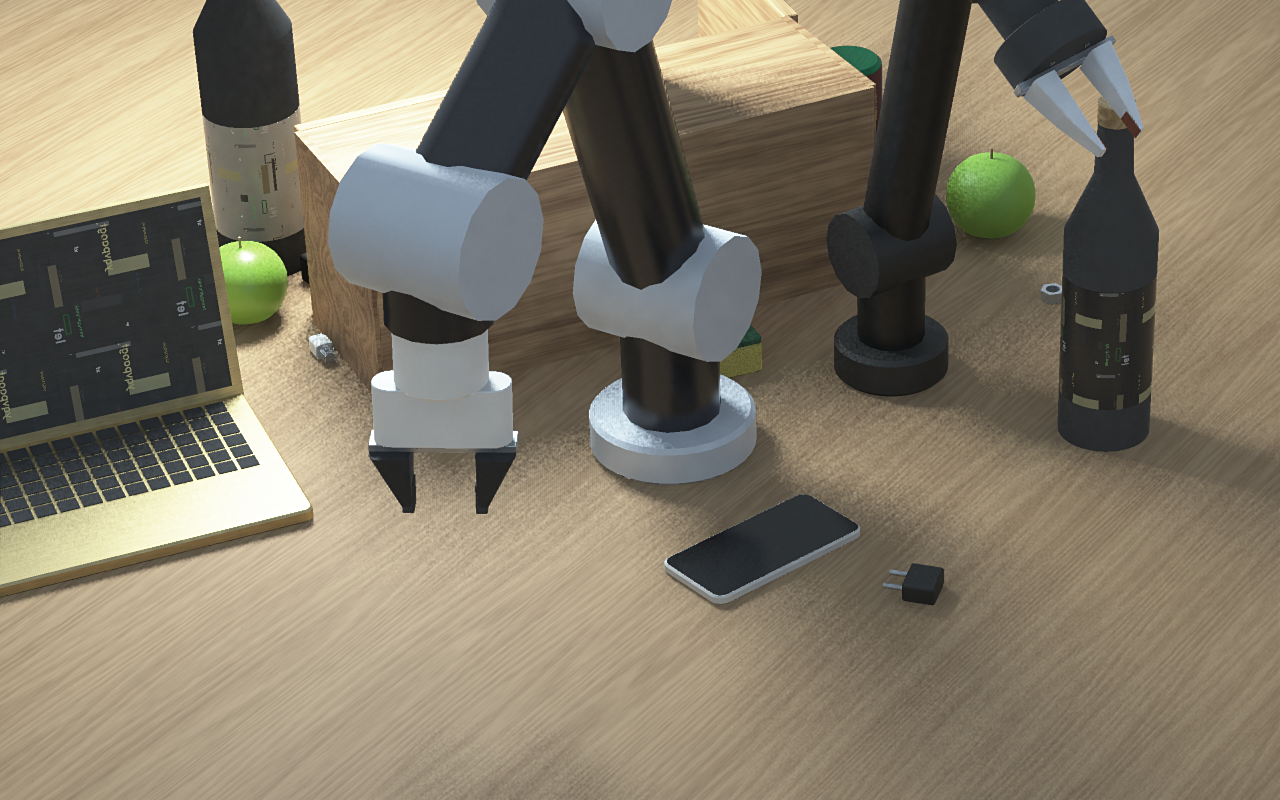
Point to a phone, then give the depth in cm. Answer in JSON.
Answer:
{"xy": [761, 548], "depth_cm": 262.7}

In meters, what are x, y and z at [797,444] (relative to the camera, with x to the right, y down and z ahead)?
(0.131, 0.037, 2.773)

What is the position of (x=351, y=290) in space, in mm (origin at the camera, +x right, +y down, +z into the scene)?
(-246, -93, 2846)

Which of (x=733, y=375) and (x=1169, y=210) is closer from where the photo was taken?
(x=733, y=375)

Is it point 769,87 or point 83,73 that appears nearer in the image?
point 769,87

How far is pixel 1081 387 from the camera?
2724mm

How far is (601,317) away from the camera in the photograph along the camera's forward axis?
269.3cm

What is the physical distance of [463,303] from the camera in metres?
2.34

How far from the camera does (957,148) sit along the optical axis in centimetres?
322.6

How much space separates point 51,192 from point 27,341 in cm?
47.2

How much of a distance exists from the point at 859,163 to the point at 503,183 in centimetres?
67.3

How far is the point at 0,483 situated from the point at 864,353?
729 mm

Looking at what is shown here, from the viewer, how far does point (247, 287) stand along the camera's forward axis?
2.94 meters

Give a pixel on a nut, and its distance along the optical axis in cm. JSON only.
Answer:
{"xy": [1051, 293], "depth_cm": 295.5}

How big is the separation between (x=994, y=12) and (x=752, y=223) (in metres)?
0.47

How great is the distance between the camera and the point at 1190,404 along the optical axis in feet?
9.20

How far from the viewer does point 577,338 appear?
9.526ft

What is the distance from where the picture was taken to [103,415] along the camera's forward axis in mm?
2814

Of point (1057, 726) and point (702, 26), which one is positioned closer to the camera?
point (1057, 726)
